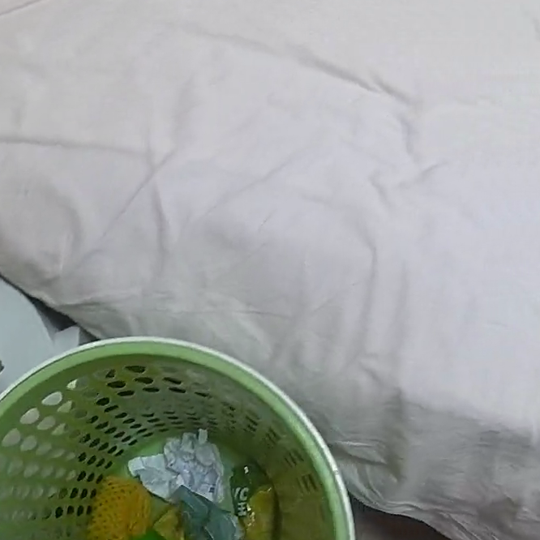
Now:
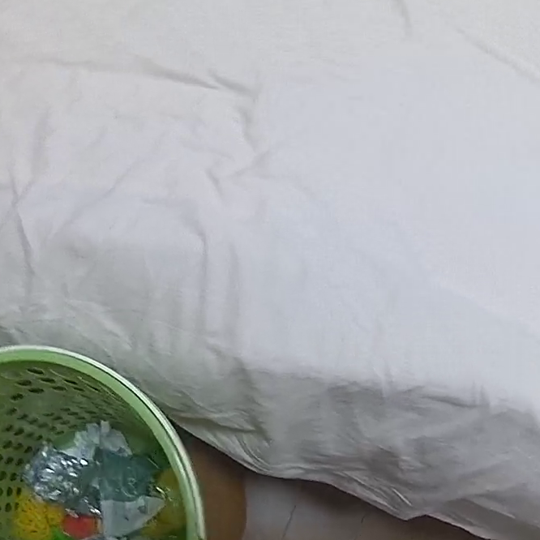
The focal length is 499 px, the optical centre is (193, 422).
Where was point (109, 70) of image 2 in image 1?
[260, 50]
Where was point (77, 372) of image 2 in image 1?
[222, 377]
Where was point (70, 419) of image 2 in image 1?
[167, 423]
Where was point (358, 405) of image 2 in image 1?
[501, 452]
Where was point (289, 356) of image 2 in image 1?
[449, 392]
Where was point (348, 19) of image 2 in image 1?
[499, 46]
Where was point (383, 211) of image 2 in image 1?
out of view
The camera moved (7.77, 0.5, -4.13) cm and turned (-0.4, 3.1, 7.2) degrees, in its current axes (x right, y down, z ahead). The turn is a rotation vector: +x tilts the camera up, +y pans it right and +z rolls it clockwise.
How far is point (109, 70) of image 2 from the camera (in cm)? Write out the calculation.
Match in image 1: (260, 50)
Lens distortion: too large to triangulate
Depth ≈ 38.3 cm
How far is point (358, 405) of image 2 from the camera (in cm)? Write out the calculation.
Match in image 1: (501, 452)
Lens distortion: too large to triangulate
Depth ≈ 35.0 cm
